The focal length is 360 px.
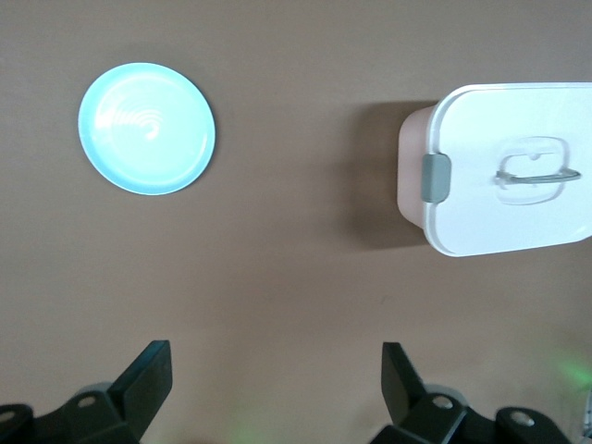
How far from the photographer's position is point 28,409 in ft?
0.33

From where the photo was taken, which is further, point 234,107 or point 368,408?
point 368,408

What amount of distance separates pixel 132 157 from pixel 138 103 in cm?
7.9

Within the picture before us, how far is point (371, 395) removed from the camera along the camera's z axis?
741 millimetres

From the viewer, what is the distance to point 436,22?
585 mm

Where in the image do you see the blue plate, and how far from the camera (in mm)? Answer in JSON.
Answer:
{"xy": [146, 128], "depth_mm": 526}

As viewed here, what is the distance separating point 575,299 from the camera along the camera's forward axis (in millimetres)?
802

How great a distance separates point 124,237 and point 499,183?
56.7 centimetres

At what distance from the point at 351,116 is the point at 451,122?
176mm

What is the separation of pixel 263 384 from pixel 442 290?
1.302ft

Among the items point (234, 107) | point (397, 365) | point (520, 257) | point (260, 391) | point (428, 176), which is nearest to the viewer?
point (397, 365)

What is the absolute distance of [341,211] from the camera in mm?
630

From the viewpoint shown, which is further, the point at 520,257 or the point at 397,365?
the point at 520,257

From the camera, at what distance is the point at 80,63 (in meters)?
0.49

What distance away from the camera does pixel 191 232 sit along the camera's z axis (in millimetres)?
583

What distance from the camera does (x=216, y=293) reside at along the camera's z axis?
2.022 ft

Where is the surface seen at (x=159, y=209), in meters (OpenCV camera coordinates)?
(-0.219, -0.026, 0.563)

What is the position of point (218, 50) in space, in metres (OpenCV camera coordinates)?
(-0.119, -0.260, 0.527)

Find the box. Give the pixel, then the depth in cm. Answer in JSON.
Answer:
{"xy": [495, 166], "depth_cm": 49.5}
